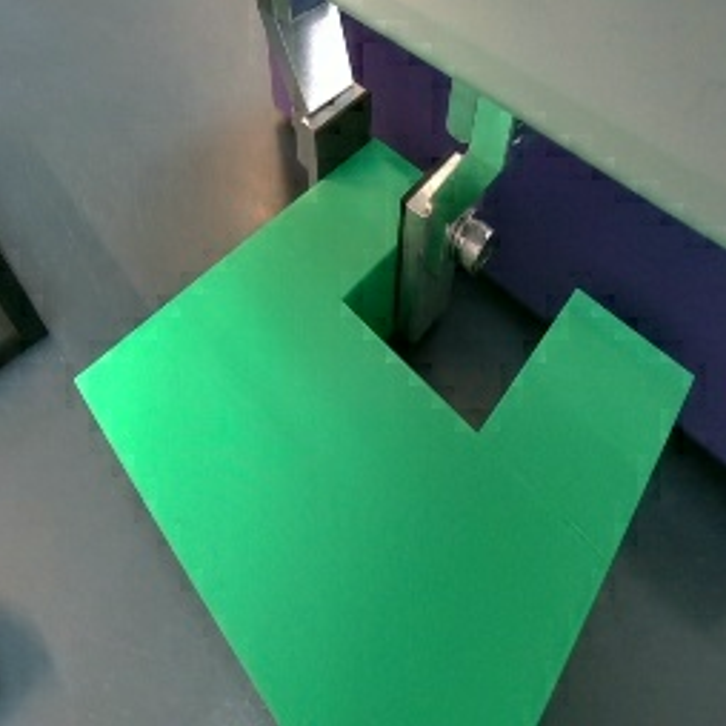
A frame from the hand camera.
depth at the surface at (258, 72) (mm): 228
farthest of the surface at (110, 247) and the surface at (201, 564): surface at (110, 247)
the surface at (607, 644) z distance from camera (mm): 109
